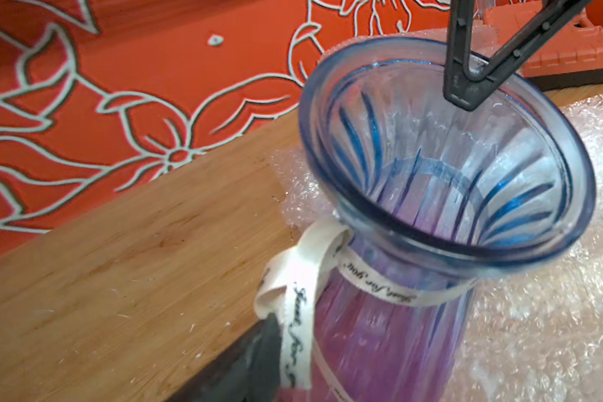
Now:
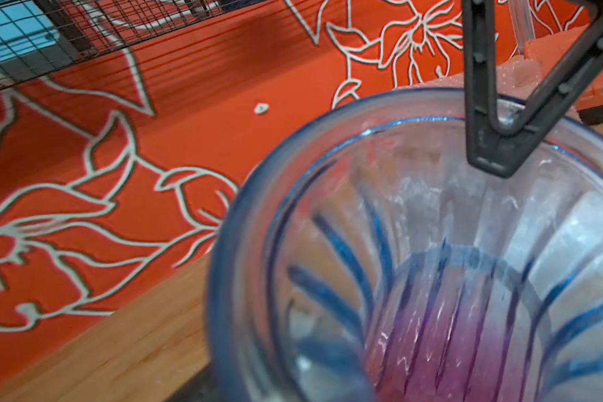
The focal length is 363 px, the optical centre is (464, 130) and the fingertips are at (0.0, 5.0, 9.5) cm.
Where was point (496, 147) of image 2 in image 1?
[465, 89]
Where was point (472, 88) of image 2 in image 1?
[454, 43]
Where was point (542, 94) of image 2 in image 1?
[501, 55]
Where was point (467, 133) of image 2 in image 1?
[445, 76]
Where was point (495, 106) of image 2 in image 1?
[468, 59]
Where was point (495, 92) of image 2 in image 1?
[469, 49]
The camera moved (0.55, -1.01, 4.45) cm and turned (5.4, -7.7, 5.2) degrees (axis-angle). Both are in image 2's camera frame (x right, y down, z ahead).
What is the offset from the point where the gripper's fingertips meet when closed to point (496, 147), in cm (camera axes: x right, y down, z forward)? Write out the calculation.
Same point in image 1: (465, 89)
Lens distortion: small, but non-square pixels can throw off triangulation
Depth by eye ~ 10.5 cm
Right of the camera = (x - centre x) * depth / focal length = (496 - 464) * 10.5 / 363 = 0.9 cm
Down from the camera = (y - centre y) * depth / focal length = (147 - 130) * 10.5 / 363 = 0.5 cm
From the fingertips = (right, down, depth) - fingertips = (0.9, 0.5, 10.5) - (0.0, 5.0, 9.5) = (0.9, -4.5, 1.0) cm
Would the fingertips close on that exact spot? no
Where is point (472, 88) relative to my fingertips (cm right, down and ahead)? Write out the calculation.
Same point in image 1: (454, 43)
Lens distortion: small, but non-square pixels can throw off triangulation
Depth by eye ~ 10.2 cm
Right of the camera = (x - centre x) * depth / focal length = (472 - 464) * 10.2 / 363 = 0.2 cm
Down from the camera = (y - centre y) * depth / focal length = (88 - 130) * 10.2 / 363 = -1.2 cm
From the fingertips = (right, down, depth) - fingertips = (0.2, -1.2, 10.2) - (0.0, 5.0, 9.5) = (0.2, -6.2, 0.7) cm
Would the fingertips close on that exact spot? no
